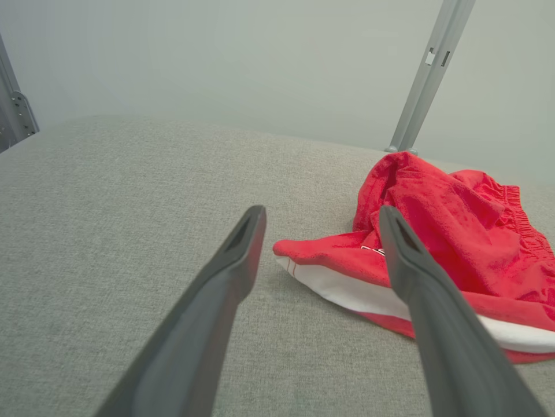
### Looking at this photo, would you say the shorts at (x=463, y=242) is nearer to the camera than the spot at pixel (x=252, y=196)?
Yes

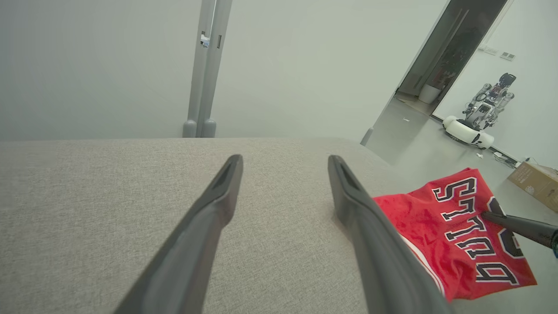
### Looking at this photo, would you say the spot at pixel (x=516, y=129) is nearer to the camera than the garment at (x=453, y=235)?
No

